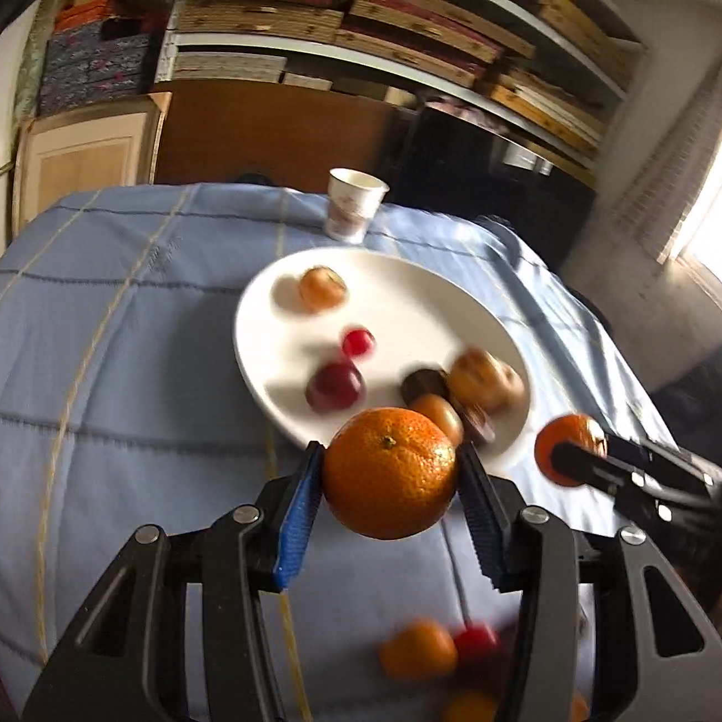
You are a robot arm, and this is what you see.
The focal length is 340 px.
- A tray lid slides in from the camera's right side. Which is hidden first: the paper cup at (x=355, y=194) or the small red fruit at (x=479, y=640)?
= the small red fruit
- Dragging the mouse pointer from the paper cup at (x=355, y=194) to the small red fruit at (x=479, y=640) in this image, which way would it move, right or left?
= right
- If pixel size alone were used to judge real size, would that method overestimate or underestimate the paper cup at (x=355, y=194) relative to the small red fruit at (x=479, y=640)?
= underestimate
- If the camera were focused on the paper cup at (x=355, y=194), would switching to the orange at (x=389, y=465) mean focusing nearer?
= yes
